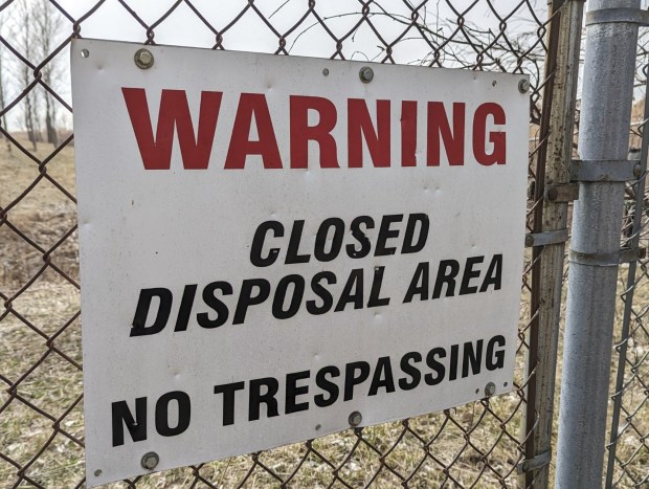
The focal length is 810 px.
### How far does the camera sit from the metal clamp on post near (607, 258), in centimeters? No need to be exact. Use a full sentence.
The estimated depth of the metal clamp on post near (607, 258) from the camera is 98 centimeters.

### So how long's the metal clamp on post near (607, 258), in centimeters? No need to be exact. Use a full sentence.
Physically, the metal clamp on post near (607, 258) is about 9 centimeters in length.

